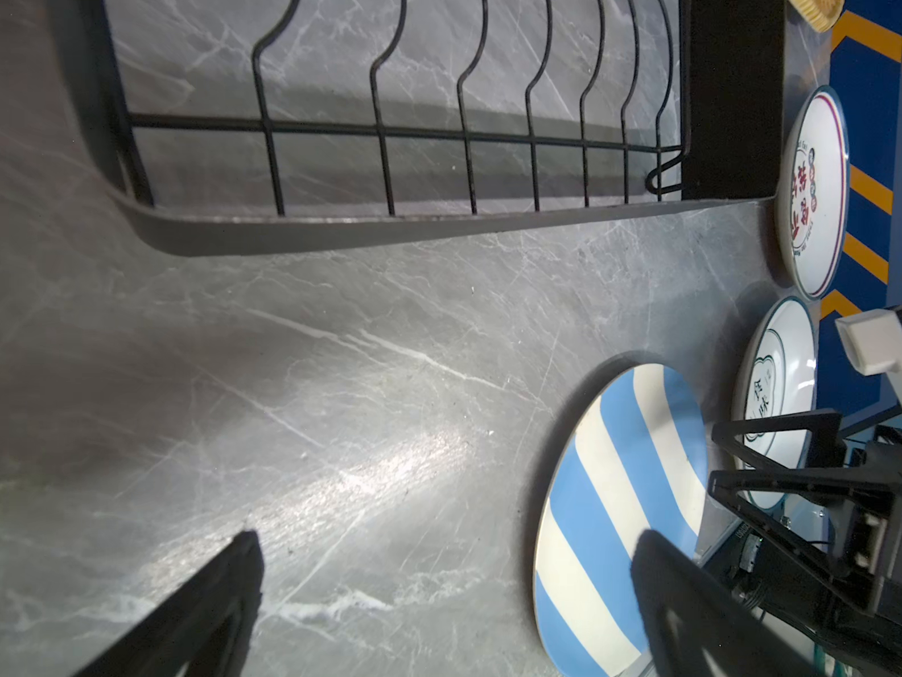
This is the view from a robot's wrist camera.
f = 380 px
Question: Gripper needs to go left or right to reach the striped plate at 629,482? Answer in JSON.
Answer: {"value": "right"}

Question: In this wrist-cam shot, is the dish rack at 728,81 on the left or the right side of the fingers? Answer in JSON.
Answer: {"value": "right"}

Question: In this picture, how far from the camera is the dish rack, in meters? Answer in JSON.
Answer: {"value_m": 0.216}

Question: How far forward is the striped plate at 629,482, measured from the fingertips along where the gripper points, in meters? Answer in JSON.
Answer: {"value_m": 0.137}

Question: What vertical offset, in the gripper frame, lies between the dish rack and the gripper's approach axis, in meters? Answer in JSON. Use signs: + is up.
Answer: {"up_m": 0.111}

